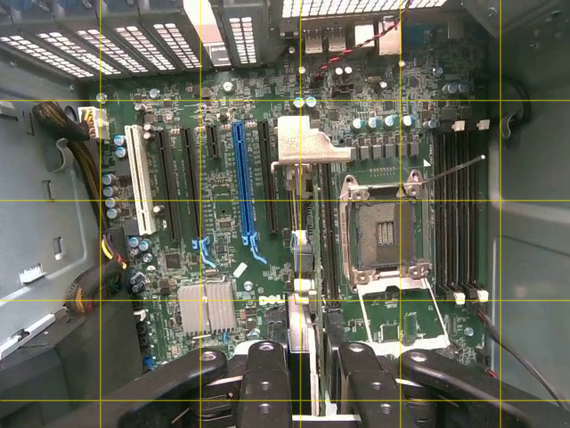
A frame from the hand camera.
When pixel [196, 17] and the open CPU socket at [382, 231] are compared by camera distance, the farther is the open CPU socket at [382, 231].
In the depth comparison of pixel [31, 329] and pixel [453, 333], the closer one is pixel [31, 329].
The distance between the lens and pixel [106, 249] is 261 millimetres.
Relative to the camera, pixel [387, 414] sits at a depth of 77 millimetres.
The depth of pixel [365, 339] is 313 millimetres.
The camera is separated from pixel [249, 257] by 298 millimetres.
